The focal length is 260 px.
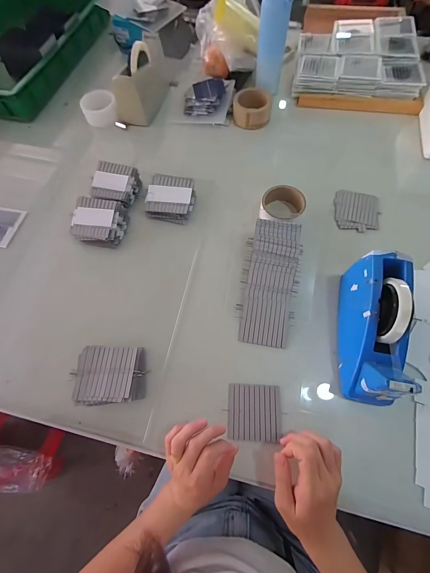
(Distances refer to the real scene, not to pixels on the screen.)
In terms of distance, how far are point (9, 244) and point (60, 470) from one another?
883mm

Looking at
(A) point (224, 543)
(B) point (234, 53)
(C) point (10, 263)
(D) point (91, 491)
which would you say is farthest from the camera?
(D) point (91, 491)

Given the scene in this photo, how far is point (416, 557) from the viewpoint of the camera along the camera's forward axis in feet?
2.402

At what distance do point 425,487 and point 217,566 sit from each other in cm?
29.9

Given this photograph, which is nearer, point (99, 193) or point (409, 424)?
point (409, 424)

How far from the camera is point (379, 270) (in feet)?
1.259

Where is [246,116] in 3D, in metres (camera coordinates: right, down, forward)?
(0.076, -0.413, 0.639)

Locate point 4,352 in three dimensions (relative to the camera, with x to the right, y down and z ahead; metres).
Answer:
(-0.366, 0.116, 0.459)

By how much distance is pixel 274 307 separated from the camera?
45.8cm

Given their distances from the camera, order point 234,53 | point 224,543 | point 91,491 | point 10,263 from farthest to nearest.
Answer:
point 91,491, point 234,53, point 10,263, point 224,543

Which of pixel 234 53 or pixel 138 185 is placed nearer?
pixel 138 185

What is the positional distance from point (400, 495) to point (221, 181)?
2.110 feet

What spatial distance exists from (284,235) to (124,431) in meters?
0.413

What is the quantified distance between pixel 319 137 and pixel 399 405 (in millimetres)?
601

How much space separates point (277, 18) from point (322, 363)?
2.365ft

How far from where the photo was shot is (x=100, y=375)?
41.4 cm

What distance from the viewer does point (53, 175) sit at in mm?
1414

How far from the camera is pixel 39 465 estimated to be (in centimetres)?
66.2

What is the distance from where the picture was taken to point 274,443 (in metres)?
0.385

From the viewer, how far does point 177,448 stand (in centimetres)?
32.7

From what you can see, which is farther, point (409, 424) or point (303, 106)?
point (303, 106)

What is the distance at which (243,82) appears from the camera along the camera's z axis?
2.411ft

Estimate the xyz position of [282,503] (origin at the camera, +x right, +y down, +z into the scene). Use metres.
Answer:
(0.082, 0.265, 0.322)
